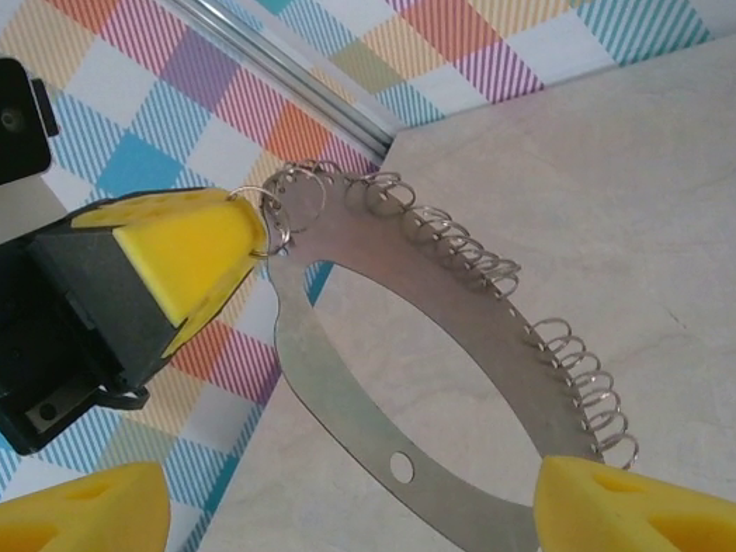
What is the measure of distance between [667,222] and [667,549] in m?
0.42

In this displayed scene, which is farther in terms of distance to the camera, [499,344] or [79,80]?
[79,80]

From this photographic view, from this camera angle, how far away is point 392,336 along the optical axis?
2.062 ft

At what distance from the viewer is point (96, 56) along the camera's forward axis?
2.306ft

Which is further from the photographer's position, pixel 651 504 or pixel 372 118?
pixel 372 118

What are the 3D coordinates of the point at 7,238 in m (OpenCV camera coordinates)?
(-0.128, -0.014, 0.189)

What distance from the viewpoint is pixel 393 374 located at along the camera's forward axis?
59.4 cm

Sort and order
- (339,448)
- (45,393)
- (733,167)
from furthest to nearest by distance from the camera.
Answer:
(339,448), (733,167), (45,393)

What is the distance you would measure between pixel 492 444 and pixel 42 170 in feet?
1.24

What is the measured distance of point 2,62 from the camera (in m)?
0.18

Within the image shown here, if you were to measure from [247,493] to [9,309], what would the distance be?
598 millimetres

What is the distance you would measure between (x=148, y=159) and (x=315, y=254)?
0.64 m

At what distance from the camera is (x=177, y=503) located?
0.79 meters

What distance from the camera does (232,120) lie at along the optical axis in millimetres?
804

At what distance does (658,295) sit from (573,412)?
0.23 m

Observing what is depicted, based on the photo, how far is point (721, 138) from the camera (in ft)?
1.41

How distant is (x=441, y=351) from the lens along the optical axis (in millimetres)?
553

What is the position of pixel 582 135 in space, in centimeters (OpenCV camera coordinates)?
(20.9, -13.7, 54.8)

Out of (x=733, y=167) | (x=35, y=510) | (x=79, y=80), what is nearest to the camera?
(x=35, y=510)

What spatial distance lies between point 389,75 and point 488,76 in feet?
0.48

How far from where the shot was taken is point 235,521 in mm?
698

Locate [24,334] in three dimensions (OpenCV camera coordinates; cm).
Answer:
(-11.5, 2.0, 17.8)
